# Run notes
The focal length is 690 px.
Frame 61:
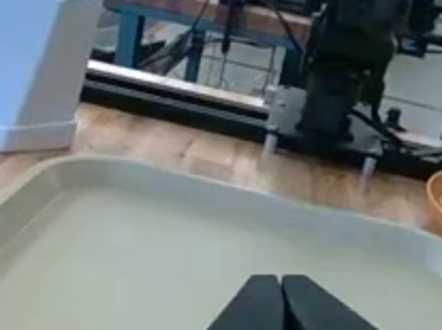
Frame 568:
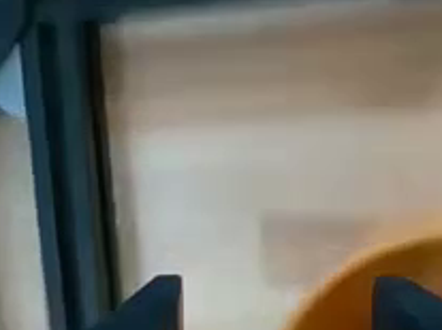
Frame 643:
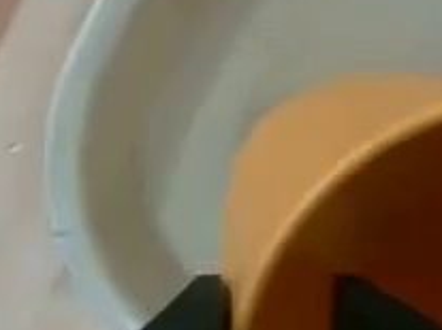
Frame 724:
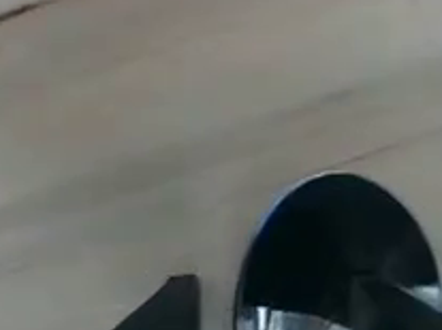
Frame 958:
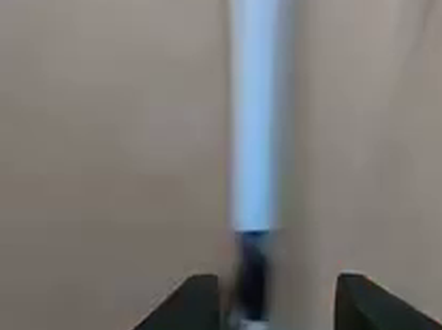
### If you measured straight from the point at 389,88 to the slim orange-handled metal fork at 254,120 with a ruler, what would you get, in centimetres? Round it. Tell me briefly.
Straight line: 3cm.

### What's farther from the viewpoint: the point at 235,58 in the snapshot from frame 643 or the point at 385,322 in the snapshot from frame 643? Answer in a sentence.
The point at 235,58 in the snapshot from frame 643 is further.

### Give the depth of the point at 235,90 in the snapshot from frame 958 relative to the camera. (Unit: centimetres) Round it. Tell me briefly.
11cm, roughly.

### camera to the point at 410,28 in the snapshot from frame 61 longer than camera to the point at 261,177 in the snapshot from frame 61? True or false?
false

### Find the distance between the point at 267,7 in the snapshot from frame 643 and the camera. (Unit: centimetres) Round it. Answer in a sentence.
Its depth is about 18cm.

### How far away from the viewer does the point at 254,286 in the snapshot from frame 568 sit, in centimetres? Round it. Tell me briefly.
About 23cm.

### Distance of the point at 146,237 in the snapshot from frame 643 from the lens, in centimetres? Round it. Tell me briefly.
Depth: 19cm.

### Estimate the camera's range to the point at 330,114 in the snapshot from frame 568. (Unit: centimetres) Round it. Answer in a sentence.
That's 23cm.

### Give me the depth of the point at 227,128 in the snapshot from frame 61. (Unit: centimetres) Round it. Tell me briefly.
76cm or so.

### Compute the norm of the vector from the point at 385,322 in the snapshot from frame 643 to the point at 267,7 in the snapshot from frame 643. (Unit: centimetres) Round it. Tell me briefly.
roughly 12cm

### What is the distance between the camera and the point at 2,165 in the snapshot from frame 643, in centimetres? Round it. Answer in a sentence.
The depth is 19cm.

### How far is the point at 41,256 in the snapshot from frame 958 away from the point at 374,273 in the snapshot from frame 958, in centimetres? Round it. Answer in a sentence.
I'd say 6cm.

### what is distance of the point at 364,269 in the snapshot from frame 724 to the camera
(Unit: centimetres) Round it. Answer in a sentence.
The point at 364,269 in the snapshot from frame 724 sits about 10cm away.

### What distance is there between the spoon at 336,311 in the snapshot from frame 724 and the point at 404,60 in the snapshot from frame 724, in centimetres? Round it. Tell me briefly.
Roughly 4cm.

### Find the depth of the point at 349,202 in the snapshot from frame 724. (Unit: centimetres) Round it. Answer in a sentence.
It's 9cm away.

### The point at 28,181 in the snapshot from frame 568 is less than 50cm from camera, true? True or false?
true

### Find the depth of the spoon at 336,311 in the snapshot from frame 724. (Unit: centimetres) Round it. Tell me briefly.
Looks like 10cm.

